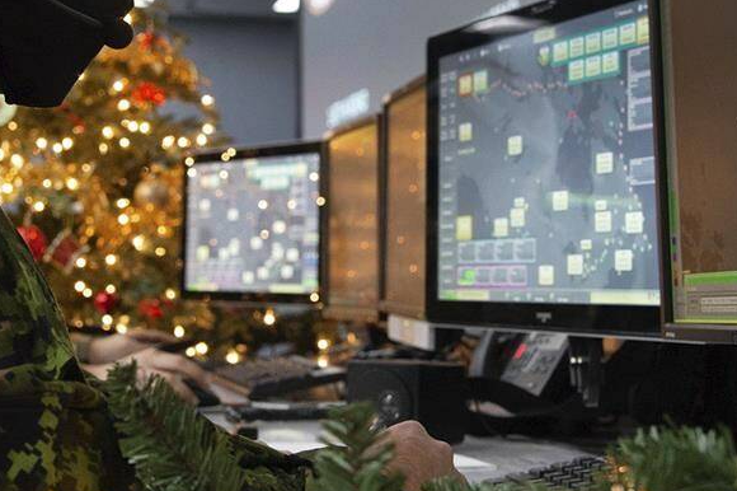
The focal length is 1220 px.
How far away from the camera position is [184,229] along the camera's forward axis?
308 cm

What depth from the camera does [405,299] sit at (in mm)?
2196

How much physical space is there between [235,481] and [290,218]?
2343mm

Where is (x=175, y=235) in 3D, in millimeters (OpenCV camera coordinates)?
(-587, -28, 3712)

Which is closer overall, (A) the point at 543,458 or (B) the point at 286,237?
(A) the point at 543,458

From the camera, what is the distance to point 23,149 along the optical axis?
3550 mm

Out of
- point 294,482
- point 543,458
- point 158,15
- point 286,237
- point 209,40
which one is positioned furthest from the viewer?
point 209,40

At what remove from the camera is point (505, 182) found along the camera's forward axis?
1676 mm

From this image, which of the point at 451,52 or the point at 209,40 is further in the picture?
the point at 209,40

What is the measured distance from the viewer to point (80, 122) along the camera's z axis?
363cm

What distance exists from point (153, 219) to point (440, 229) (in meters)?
1.99

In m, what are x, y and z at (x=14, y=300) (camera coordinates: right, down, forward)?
(-0.22, 0.03, 0.75)

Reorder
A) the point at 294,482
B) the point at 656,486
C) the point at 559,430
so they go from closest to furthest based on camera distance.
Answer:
the point at 656,486, the point at 294,482, the point at 559,430

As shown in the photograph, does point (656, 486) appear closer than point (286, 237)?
Yes

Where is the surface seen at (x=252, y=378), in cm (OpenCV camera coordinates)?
(-20, 23, 212)

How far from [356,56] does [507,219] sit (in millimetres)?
4023

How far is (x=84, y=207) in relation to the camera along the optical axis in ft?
11.6

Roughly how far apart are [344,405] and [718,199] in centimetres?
75

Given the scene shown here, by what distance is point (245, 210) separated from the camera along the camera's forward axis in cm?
292

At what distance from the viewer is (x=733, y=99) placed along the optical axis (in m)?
1.09

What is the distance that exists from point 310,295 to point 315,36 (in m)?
3.63

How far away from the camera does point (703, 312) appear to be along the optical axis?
1178 millimetres

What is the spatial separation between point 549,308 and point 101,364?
109 centimetres
